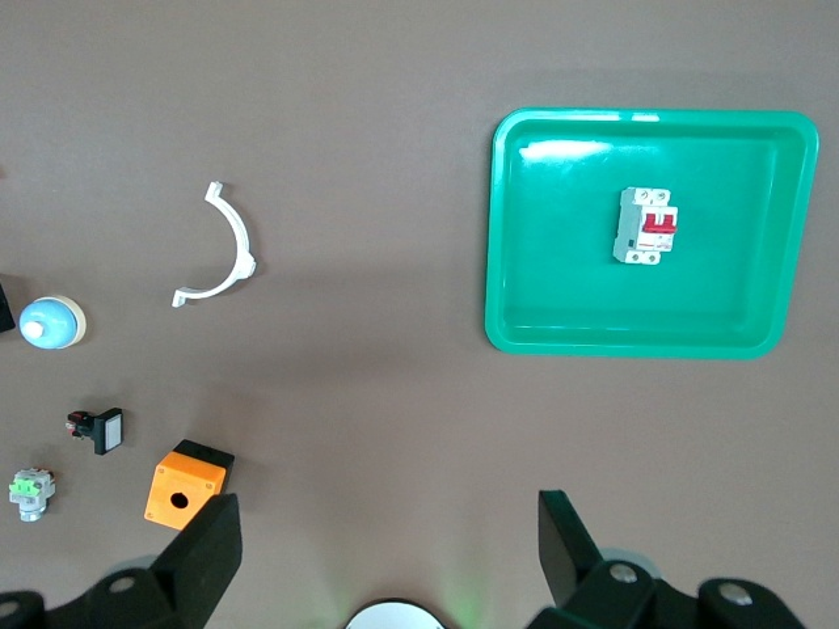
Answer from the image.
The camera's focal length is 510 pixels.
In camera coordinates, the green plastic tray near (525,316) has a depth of 23.3 in.
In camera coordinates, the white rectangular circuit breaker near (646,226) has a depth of 19.4 in.
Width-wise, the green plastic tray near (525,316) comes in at 13.0 in.
